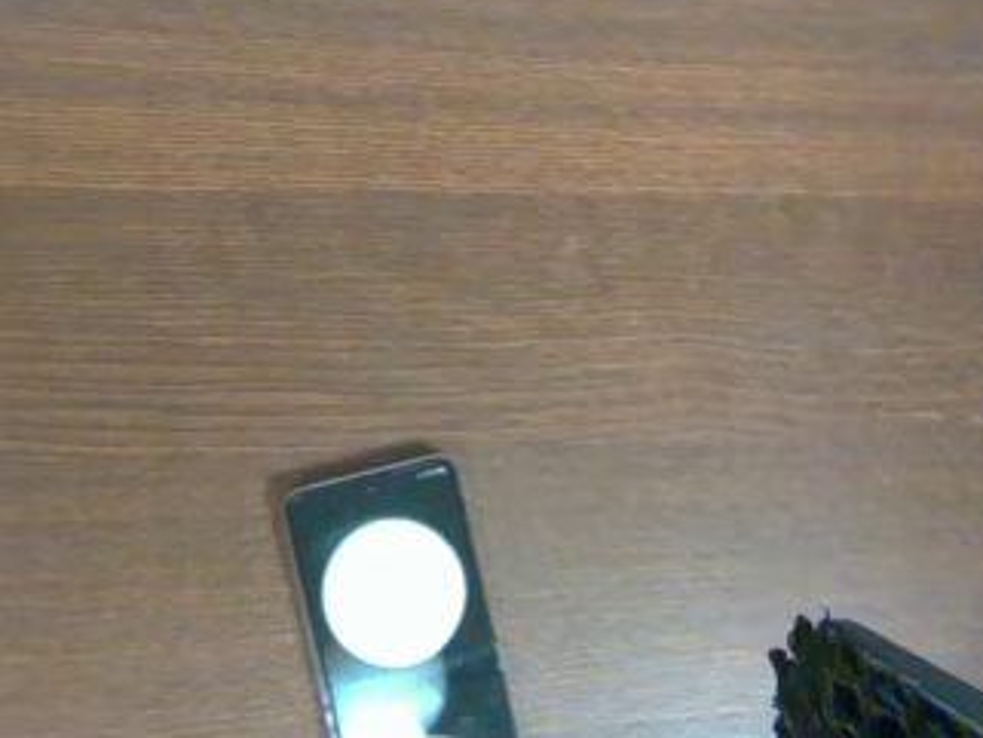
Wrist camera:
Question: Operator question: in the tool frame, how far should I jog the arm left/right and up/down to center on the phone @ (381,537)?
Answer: Move 1.4 cm right and 17.9 cm down.

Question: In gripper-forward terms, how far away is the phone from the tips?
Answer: Roughly 24.2 cm ahead of the tips.

